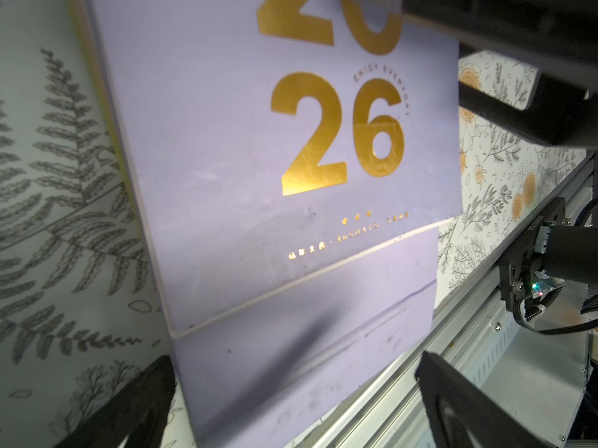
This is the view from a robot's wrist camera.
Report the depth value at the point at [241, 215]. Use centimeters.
Roughly 7.4 cm.

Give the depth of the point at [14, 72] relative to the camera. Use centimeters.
Roughly 7.4 cm.

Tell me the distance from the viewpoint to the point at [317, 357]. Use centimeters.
Roughly 11.6 cm.

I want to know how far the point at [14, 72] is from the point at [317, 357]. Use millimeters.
Roughly 143 mm.

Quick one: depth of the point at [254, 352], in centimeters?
Roughly 9.5 cm.

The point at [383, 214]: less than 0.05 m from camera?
Nope.

